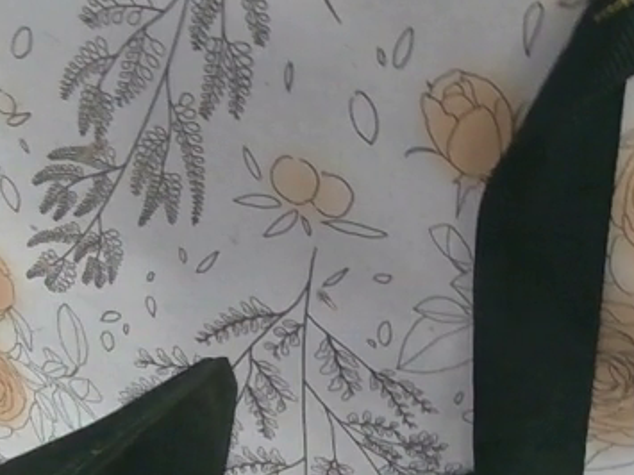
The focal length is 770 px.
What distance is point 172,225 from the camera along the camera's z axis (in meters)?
0.17

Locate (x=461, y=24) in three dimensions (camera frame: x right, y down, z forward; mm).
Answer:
(24, -34, 124)

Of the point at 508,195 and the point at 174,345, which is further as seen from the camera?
the point at 174,345

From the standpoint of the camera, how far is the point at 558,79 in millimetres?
120

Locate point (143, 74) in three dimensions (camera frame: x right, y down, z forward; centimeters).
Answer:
(-3.2, -3.1, 15.7)

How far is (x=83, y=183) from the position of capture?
179 millimetres

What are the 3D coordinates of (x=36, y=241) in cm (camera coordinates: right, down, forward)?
(-6.5, 0.1, 19.6)

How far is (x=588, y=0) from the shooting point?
0.371 ft

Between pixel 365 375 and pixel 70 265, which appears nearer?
pixel 365 375

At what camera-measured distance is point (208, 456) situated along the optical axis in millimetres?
132

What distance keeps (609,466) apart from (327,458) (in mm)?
71

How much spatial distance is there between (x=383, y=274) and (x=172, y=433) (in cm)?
5.7

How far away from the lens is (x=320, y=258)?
16.1cm

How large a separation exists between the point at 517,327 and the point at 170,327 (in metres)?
0.09

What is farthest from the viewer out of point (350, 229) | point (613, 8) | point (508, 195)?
point (350, 229)

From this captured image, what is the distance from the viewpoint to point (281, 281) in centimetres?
16.9

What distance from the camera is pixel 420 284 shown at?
0.15 m

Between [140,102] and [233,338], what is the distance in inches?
2.25

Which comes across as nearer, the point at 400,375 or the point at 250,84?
the point at 250,84

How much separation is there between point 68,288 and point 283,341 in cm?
5.8

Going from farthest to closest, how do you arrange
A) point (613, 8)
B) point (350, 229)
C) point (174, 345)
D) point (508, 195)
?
point (174, 345), point (350, 229), point (508, 195), point (613, 8)

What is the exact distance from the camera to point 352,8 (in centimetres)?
13.1
